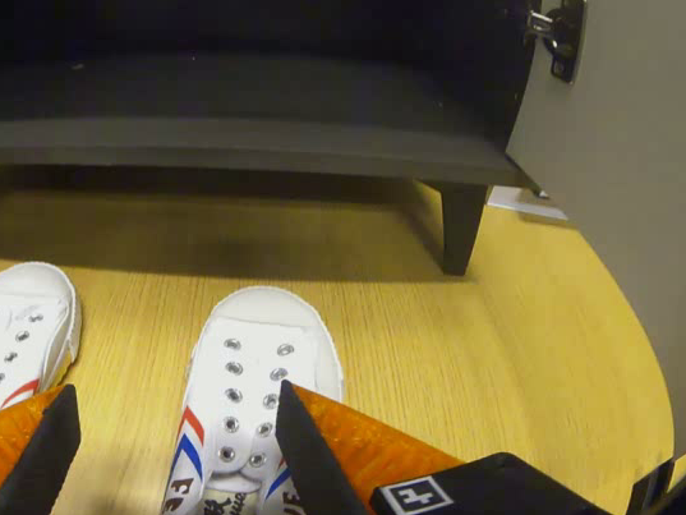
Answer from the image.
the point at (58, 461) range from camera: 9 cm
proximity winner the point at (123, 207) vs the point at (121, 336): The point at (121, 336)
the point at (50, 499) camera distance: 8 cm
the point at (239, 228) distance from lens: 33 cm
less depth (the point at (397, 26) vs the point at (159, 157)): The point at (159, 157)
